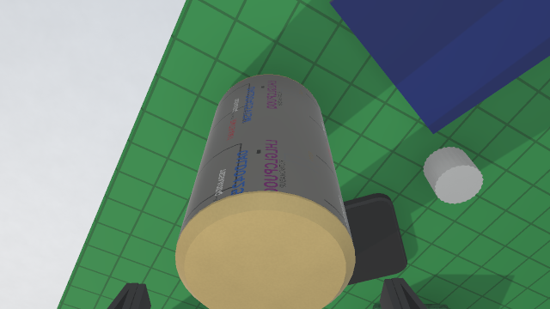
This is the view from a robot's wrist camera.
<question>I need the actual distance from the cap seen at (452, 175) to the tile seen at (449, 48), not the on-screen one. Measure in centimeters. No need to be exact.</question>
<answer>About 8 cm.</answer>
<question>What's the as-the-crow-flies distance from the can seen at (265, 205) to the spot at (539, 159) in centimeters? No need to be exact.</question>
<answer>About 22 cm.</answer>
<question>Compared with the can seen at (265, 205), is the cap seen at (452, 175) farther from the camera?</question>
<answer>Yes.</answer>
